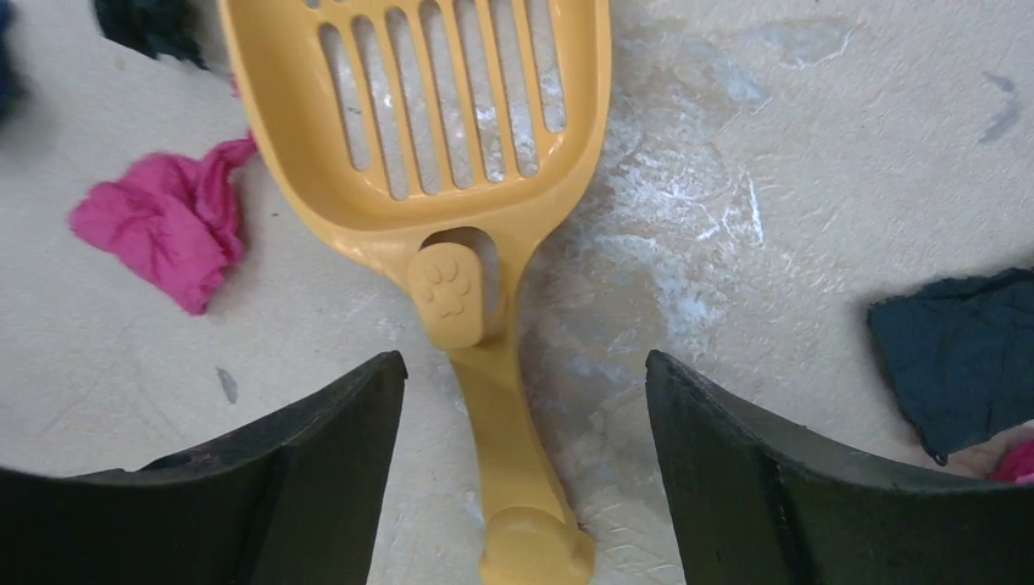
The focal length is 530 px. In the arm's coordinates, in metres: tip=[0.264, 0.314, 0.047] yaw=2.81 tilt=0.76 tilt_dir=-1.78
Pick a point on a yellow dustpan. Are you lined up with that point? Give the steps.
Yellow dustpan: pixel (378, 228)
Where the gripper would land if lowered straight down: (525, 383)
Gap right in the picture ≈ -0.043 m
Gap up in the picture ≈ 0.047 m
Picture right, in the arm's axes = (cos(yaw), sin(yaw)) = (cos(2.81), sin(2.81)) = (-0.946, 0.326)
Picture up, in the arm's axes = (-sin(yaw), cos(yaw)) = (-0.326, -0.946)
Move = gap right · picture right + gap up · picture up = -0.043 · (-0.946, 0.326) + 0.047 · (-0.326, -0.946) = (0.025, -0.058) m
Target = tip + move = (0.264, 0.314) + (0.025, -0.058) = (0.289, 0.256) m
Length of the move = √(0.025² + (-0.058)²) = 0.063 m
Lined up (within 0.02 m)? 0.063 ≥ 0.02, so no
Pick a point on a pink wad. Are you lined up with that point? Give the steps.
Pink wad: pixel (160, 218)
Where the gripper would land if lowered straight down: (525, 383)
Gap right in the picture ≈ -0.123 m
Gap up in the picture ≈ 0.052 m
Picture right, in the arm's axes = (cos(yaw), sin(yaw)) = (cos(2.81), sin(2.81)) = (-0.946, 0.326)
Picture up, in the arm's axes = (-sin(yaw), cos(yaw)) = (-0.326, -0.946)
Move = gap right · picture right + gap up · picture up = -0.123 · (-0.946, 0.326) + 0.052 · (-0.326, -0.946) = (0.099, -0.089) m
Target = tip + move = (0.264, 0.314) + (0.099, -0.089) = (0.363, 0.225) m
Length of the move = √(0.099² + (-0.089)²) = 0.133 m
Lined up (within 0.02 m)? 0.133 ≥ 0.02, so no
